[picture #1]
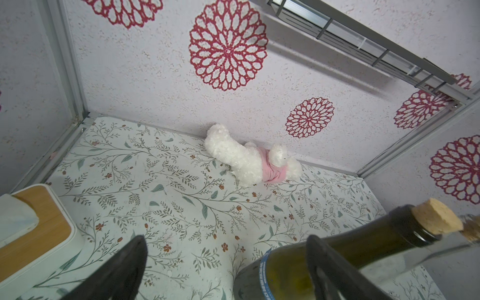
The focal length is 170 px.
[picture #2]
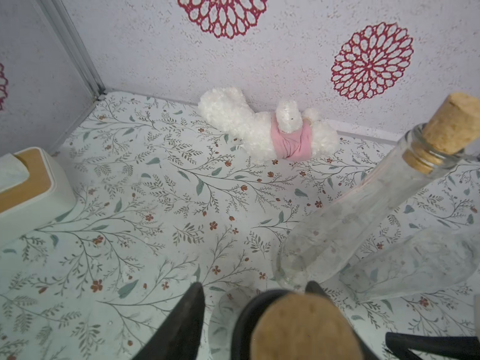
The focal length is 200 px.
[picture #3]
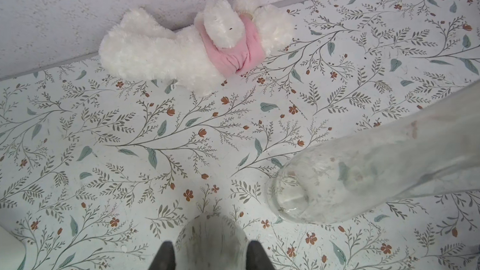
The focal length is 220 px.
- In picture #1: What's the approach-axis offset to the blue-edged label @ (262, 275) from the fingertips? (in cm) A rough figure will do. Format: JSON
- {"value_cm": 8}
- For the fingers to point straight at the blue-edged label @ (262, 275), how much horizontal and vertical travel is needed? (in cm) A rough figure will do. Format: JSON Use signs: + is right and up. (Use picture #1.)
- {"right_cm": 5, "up_cm": -19}
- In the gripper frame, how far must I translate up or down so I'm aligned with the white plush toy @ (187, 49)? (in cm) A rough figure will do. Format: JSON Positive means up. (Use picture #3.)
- {"up_cm": 4}
